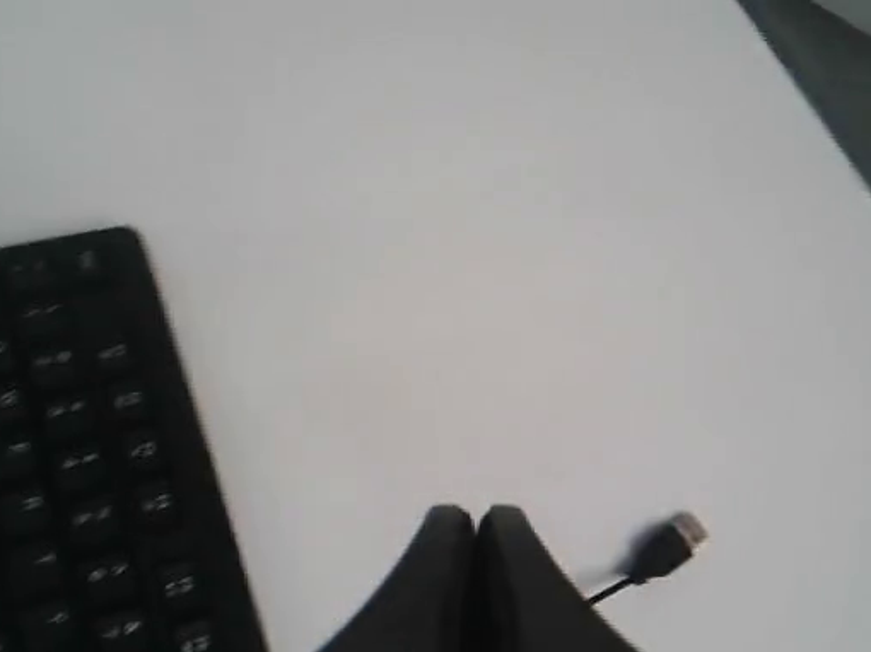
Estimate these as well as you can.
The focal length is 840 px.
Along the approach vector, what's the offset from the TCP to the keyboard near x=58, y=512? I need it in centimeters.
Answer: 13.8 centimeters.
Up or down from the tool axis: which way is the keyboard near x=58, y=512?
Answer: Down.
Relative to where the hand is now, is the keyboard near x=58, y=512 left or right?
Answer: Left.
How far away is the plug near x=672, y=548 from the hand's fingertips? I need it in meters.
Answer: 0.225 meters.
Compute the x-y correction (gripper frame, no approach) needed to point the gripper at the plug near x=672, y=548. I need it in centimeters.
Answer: Right: 8.1 centimeters, then down: 10.4 centimeters.
